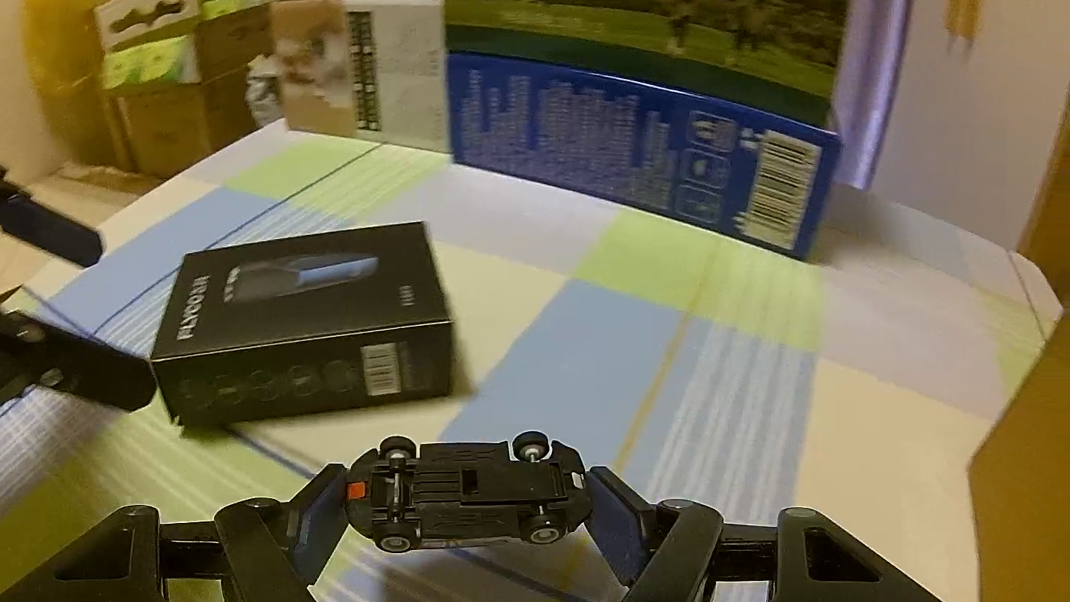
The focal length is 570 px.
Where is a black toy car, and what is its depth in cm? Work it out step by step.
Pixel: (441, 496)
Edges: (346, 498), (583, 483)
Apparent span = √((583 − 346)² + (498 − 483)²) = 237 px
True span ≈ 5.8 cm
Depth = focal length × true span ÷ apparent span = 570 × 5.8 ÷ 237 = 13.9 cm
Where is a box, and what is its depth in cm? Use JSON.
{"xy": [319, 322], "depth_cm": 21.6}
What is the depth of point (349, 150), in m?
0.455
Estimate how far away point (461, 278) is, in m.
0.312
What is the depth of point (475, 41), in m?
0.360
